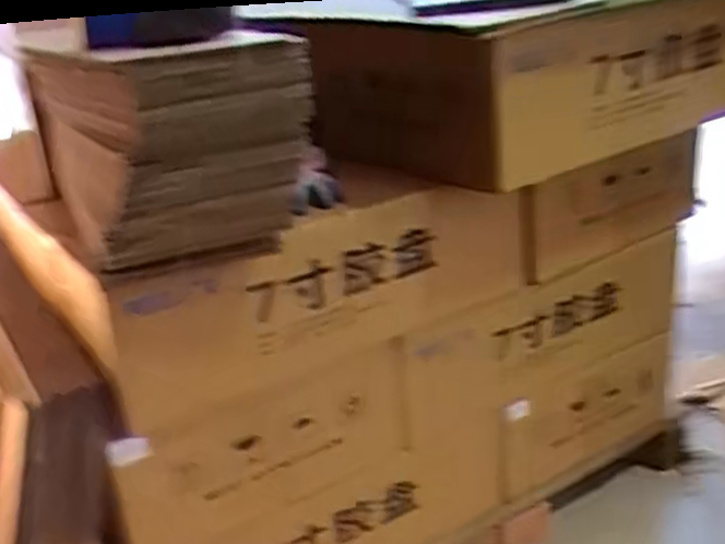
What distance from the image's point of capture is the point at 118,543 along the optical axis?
3.255 ft

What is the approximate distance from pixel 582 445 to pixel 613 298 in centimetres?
27.5

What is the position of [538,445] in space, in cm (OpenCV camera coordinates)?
(30.1, 29.5, 137.7)

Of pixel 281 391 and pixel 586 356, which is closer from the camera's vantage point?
pixel 281 391

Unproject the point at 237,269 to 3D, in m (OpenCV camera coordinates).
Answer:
(-0.144, -0.003, 0.922)

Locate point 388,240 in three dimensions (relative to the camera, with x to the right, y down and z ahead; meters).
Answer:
(0.034, -0.041, 1.061)

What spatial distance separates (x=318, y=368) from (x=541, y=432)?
1.597 ft

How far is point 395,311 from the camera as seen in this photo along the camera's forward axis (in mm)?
1093

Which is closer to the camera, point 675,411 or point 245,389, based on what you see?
point 245,389

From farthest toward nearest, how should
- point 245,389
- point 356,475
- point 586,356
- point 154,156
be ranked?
point 586,356, point 356,475, point 245,389, point 154,156

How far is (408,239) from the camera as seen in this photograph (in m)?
1.082

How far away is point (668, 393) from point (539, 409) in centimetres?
43.8

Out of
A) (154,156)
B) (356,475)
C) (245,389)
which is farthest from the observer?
(356,475)

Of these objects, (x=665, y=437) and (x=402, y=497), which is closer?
(x=402, y=497)

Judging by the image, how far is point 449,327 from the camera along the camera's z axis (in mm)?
1194

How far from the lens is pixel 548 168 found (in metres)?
1.478

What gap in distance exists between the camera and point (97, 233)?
89.5 centimetres

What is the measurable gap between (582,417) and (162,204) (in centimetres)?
87.0

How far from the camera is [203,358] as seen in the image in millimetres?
970

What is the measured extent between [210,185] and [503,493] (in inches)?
31.55

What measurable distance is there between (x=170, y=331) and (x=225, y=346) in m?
0.086

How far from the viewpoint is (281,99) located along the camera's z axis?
90.0 centimetres

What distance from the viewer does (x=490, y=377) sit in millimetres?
1259
